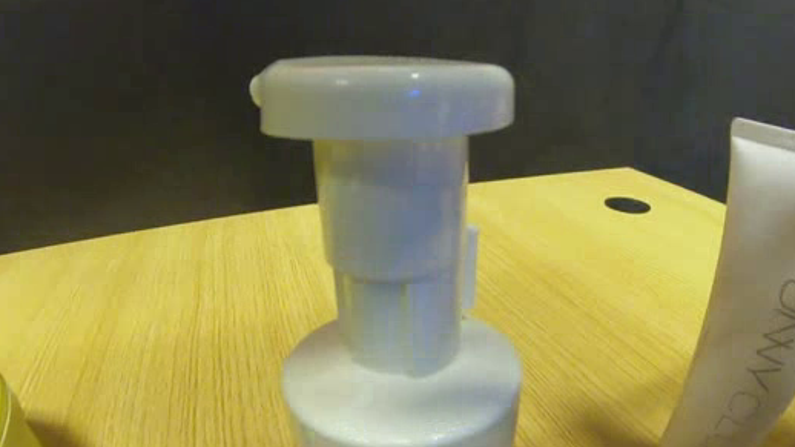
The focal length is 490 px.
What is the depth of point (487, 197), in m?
0.566
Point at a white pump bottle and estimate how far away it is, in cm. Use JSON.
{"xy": [402, 375], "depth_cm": 8.8}
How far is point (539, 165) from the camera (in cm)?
65.5
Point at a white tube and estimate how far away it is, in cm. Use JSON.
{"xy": [791, 268], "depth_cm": 11.2}
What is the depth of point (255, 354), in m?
0.295
